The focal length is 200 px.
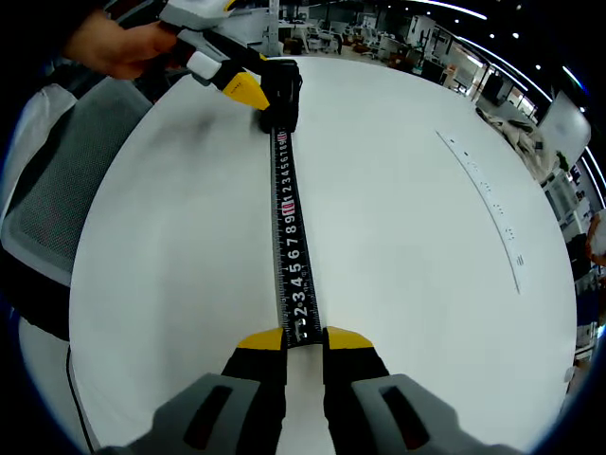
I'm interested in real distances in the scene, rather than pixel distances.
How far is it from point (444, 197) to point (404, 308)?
144mm

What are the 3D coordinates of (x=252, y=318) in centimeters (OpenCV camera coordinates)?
(-3.8, 5.9, 12.7)

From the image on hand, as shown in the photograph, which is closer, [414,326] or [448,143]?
[414,326]

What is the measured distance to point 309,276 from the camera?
132 mm

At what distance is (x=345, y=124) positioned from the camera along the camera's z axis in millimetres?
239

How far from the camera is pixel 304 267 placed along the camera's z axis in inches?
5.32

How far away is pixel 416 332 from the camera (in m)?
0.127

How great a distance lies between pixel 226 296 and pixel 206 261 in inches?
1.31

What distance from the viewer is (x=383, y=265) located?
0.496ft

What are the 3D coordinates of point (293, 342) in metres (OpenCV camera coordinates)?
(-0.008, 0.066, 0.109)

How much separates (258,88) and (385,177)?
0.156m

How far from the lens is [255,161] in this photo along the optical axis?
19.5cm

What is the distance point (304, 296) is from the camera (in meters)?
0.126

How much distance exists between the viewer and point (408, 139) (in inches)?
9.42

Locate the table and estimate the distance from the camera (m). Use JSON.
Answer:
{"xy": [398, 209], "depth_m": 0.178}

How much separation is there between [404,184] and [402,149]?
0.224 feet

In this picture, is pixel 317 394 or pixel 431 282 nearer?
pixel 317 394

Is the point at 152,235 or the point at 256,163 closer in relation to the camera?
the point at 152,235
